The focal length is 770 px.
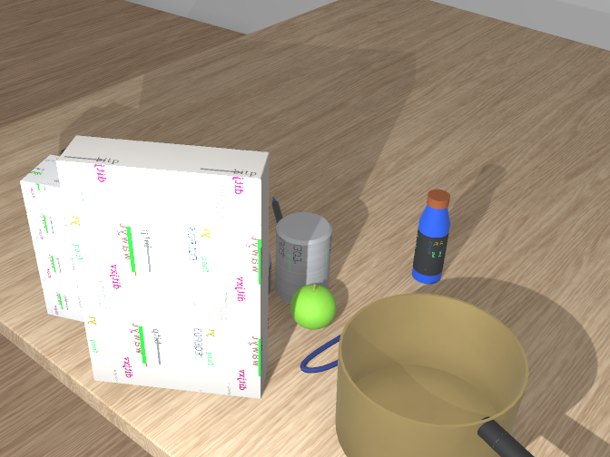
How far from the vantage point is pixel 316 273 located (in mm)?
1017

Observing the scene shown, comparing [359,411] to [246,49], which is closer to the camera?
[359,411]

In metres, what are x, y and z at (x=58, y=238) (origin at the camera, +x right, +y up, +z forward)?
(-0.299, -0.013, 0.935)

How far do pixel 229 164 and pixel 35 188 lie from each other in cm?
28.0

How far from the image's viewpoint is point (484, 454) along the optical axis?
30.74 inches

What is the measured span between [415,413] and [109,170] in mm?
442

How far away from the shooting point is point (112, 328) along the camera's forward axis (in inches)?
34.29

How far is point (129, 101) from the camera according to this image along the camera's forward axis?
154.3cm

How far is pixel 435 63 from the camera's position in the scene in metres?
1.75

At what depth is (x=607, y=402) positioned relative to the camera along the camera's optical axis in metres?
0.92

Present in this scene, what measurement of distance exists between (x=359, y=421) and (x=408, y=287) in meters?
0.33

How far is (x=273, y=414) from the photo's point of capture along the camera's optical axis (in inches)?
35.05

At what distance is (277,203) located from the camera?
4.049ft

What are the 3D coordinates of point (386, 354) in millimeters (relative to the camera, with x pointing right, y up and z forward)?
(99, -153, 939)

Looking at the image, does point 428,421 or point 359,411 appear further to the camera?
point 428,421

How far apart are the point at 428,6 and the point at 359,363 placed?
1404 mm

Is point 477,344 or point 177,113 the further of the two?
point 177,113
